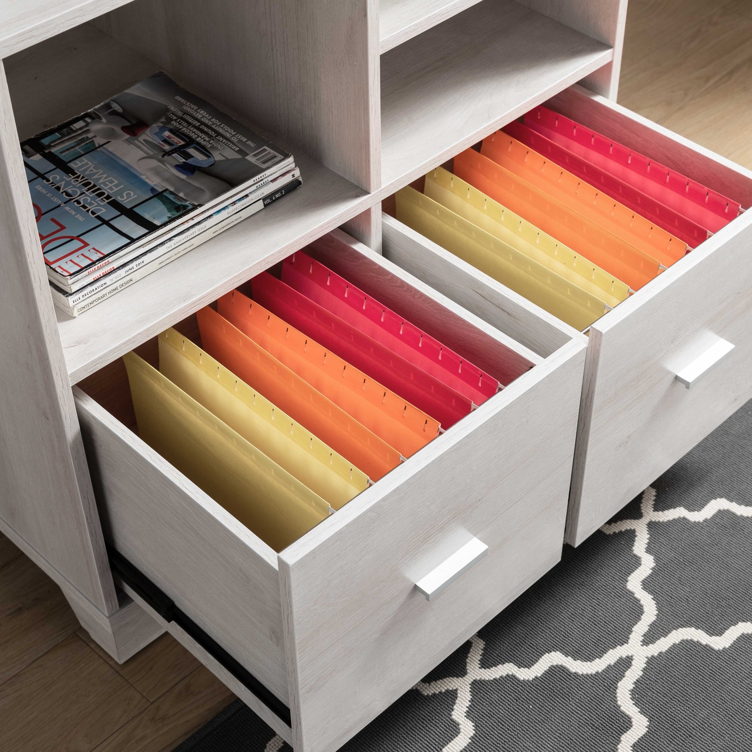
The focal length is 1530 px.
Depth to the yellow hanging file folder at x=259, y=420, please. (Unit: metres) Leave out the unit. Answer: 1.42
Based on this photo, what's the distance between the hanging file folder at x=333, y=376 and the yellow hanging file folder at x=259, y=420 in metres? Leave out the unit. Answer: 0.09
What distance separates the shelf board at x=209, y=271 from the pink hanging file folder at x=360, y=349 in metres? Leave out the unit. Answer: 0.17
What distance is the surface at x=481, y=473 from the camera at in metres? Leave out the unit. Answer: 1.39
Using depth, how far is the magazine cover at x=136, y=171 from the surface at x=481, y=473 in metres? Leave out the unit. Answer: 0.45
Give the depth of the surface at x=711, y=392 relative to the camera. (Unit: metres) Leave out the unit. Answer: 1.66
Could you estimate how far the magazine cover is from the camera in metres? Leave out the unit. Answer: 1.50
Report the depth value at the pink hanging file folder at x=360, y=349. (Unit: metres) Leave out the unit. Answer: 1.50
